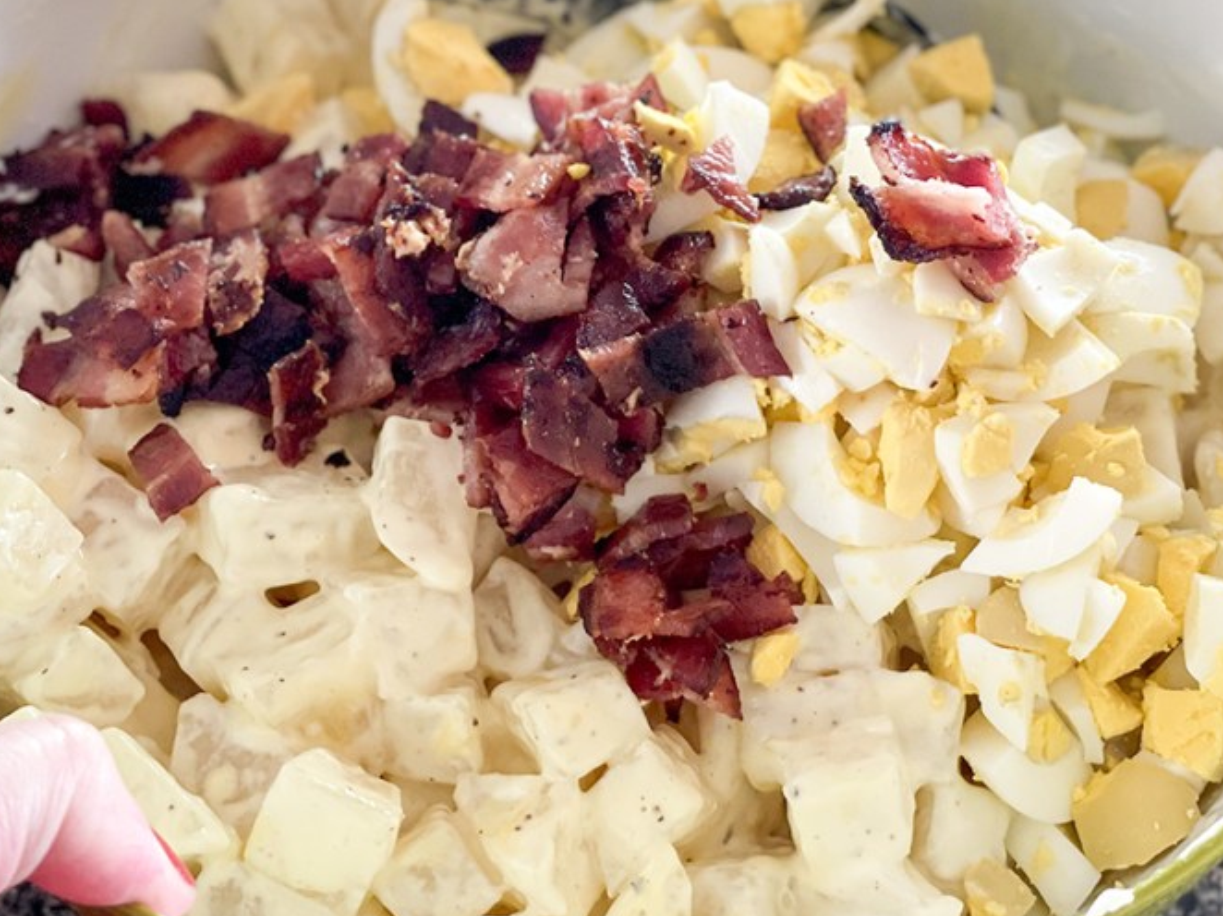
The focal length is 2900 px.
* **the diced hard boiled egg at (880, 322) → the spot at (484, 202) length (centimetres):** 6.5
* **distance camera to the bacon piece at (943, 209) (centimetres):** 43.3
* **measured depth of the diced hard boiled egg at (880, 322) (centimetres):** 43.6
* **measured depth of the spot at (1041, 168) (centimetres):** 48.0
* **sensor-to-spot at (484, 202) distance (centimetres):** 45.4
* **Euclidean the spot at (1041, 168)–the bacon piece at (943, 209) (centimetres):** 5.3
